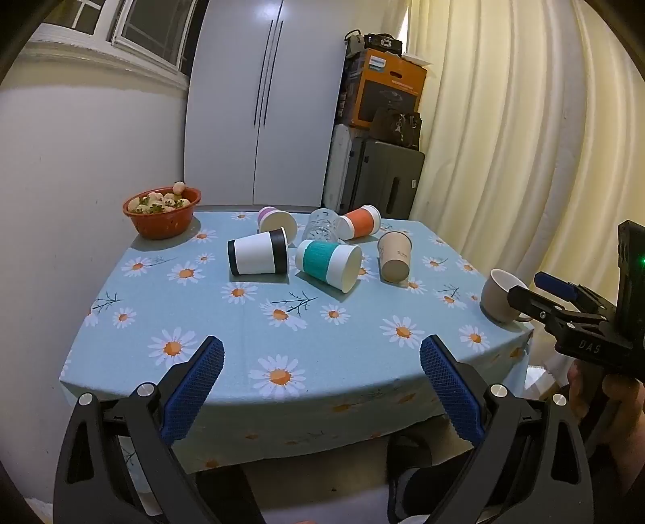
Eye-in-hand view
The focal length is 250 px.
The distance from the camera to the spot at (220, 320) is 30.2 centimeters.
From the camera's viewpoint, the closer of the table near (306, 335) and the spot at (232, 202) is the table near (306, 335).
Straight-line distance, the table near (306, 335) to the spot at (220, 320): 11.5 centimeters.
